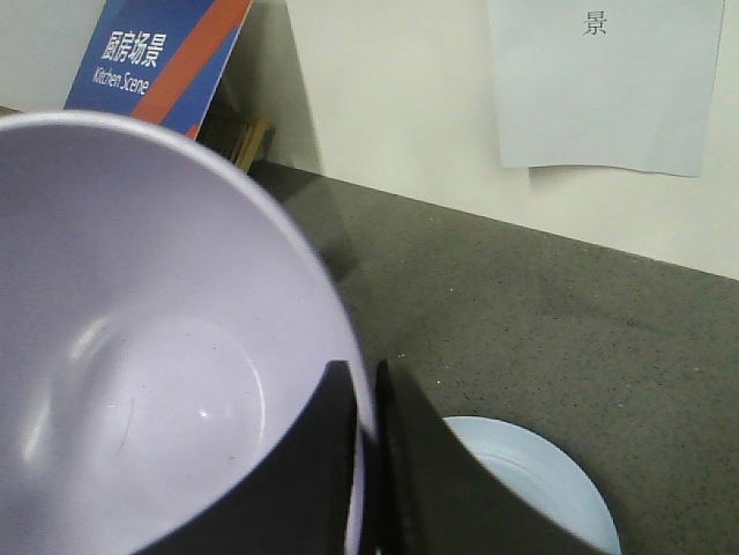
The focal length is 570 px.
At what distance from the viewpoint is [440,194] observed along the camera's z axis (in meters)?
0.844

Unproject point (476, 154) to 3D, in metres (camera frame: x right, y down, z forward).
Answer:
(0.135, -0.133, 0.755)

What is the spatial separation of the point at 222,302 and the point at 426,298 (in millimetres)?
543

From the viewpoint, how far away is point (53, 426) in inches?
6.14

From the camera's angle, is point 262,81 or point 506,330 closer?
point 506,330

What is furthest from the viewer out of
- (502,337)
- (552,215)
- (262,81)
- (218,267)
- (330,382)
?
(262,81)

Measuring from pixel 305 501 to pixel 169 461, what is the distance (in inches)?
3.96

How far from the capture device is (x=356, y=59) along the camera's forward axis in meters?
0.802

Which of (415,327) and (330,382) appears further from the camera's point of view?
(415,327)

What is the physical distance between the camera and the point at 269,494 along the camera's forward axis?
71 millimetres

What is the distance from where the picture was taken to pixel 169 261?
6.05 inches

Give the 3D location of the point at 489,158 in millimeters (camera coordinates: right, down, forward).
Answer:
(150, -125, 746)

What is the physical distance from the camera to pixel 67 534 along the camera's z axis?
0.148 meters

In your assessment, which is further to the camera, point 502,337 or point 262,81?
point 262,81

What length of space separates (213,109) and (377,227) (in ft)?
1.482

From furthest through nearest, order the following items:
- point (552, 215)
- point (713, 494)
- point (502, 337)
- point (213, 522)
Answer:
point (552, 215) > point (502, 337) > point (713, 494) > point (213, 522)

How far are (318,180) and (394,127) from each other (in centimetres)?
23.0

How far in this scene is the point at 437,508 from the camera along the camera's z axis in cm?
6.9

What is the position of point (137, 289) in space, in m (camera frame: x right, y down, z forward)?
(-0.064, 0.009, 0.159)

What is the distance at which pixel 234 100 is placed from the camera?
1064mm

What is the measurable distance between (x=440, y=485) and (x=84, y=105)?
3.796ft

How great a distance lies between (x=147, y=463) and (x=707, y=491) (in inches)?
16.97

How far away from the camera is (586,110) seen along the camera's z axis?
602 mm
